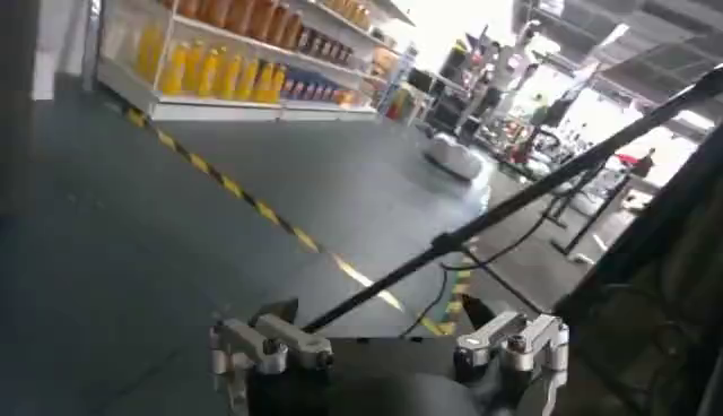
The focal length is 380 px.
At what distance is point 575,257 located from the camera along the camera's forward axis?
3.37 m

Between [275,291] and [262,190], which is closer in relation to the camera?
[275,291]

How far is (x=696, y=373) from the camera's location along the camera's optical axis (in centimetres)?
37.8

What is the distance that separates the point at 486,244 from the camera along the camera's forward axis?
98.38 inches

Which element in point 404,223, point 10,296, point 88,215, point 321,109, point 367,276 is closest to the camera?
point 10,296

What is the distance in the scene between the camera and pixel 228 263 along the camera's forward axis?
3.608ft

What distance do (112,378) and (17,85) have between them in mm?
599

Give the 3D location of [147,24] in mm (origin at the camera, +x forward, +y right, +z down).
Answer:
(1625, -960, -836)

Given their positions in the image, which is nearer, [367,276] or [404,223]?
[367,276]

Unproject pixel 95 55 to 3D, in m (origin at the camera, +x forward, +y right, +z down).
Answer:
(1.649, -1.206, -0.708)

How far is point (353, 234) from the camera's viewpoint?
5.469 ft

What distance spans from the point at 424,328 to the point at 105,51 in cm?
186.5

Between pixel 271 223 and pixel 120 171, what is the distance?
0.52 m

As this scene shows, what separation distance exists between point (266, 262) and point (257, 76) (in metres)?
1.52

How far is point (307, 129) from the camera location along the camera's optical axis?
2818 mm

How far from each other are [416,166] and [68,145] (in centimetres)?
276.9

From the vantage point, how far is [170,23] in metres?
1.57

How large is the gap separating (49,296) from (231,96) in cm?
164.7

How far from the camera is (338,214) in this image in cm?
177.3

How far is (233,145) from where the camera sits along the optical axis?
190.0 cm

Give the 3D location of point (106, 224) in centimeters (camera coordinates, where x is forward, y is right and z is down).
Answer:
(99.8, -69.8, 2.5)

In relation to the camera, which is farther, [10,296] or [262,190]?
[262,190]

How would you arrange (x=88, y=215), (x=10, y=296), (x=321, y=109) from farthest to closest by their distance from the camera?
(x=321, y=109), (x=88, y=215), (x=10, y=296)
